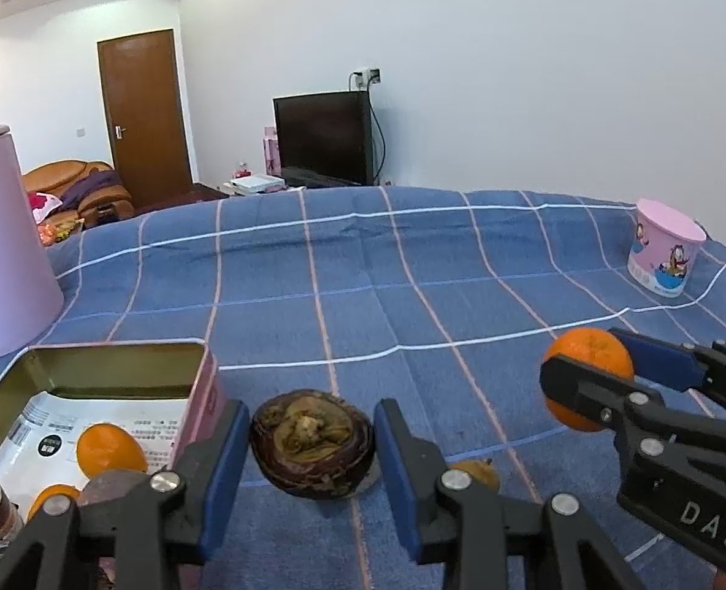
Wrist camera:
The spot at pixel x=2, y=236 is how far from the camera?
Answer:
The depth is 21.8cm.
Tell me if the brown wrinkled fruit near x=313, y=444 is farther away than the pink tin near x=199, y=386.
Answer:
no
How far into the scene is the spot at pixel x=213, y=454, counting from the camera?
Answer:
8.1cm.
